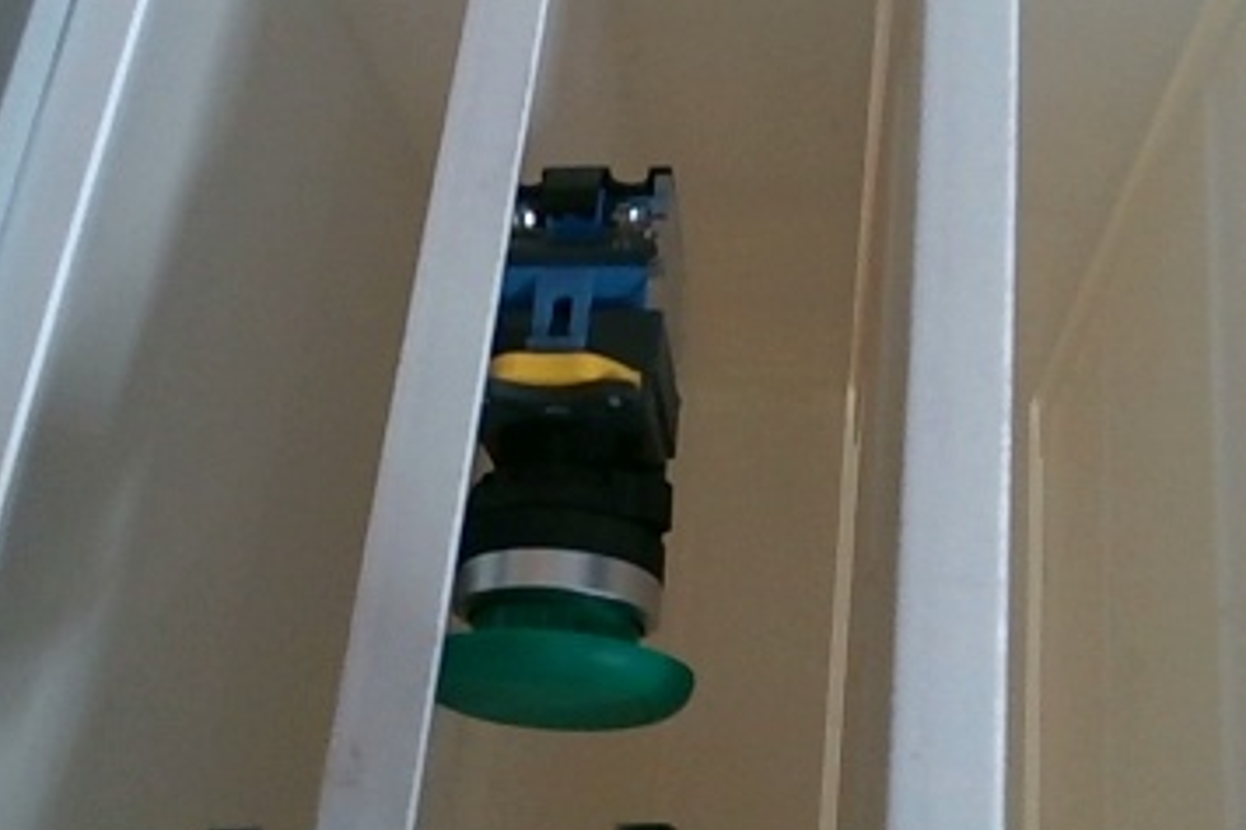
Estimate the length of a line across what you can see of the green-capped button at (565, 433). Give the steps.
Actual size: about 7.9 cm
Edges: (565, 169), (565, 730)
Size in the image = 730 - 169 = 561 px
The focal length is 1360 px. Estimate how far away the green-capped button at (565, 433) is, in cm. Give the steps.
Depth = focal length * actual size / size in the image = 1360 * 7.9 / 561 = 19.2 cm
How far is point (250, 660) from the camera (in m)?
0.288
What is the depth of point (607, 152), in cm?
30.0
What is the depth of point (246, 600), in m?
0.284
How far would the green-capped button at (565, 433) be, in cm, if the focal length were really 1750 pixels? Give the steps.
Depth = focal length * actual size / size in the image = 1750 * 7.9 / 561 = 24.6 cm
